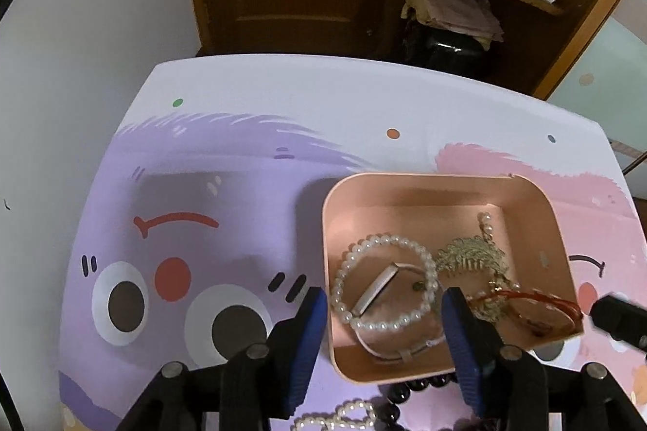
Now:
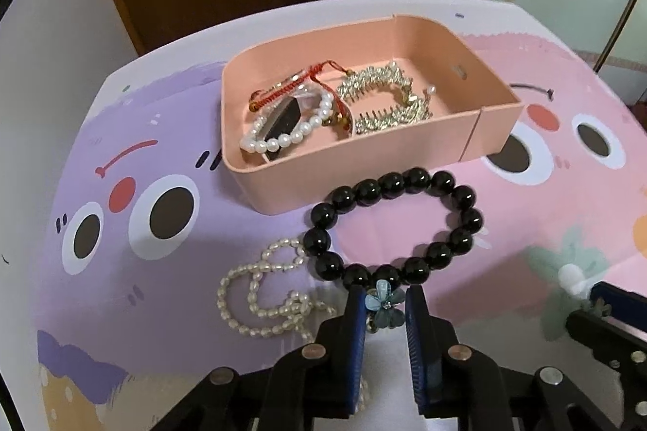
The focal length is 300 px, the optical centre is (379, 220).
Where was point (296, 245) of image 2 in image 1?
[369, 409]
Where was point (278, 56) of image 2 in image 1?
[383, 189]
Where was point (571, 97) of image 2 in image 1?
[615, 269]
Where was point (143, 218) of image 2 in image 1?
[204, 328]
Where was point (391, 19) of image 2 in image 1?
[506, 178]
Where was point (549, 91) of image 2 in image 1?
[601, 265]
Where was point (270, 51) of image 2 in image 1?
[377, 182]
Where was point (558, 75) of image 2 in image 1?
[615, 240]
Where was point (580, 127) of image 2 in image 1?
hidden
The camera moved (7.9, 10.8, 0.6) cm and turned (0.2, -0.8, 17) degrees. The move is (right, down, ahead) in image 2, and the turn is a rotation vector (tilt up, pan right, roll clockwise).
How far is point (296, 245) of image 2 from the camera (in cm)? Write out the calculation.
Match in image 1: (369, 409)
Lens distortion: too large to triangulate
Depth ~ 16.3 cm
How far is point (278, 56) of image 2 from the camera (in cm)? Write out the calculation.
Match in image 1: (383, 189)
Lens distortion: too large to triangulate
Depth ~ 20.1 cm
